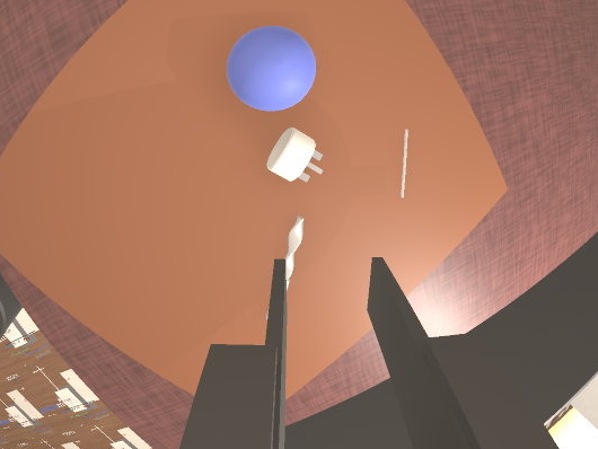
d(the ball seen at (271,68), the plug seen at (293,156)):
0.074 metres
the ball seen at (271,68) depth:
0.204 metres
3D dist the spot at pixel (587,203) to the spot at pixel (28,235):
0.817 metres
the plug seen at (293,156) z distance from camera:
0.257 metres
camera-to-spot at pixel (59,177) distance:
0.241 metres
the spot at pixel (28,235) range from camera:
0.246 metres
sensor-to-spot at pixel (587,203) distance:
0.458 metres
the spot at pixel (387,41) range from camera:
0.281 metres
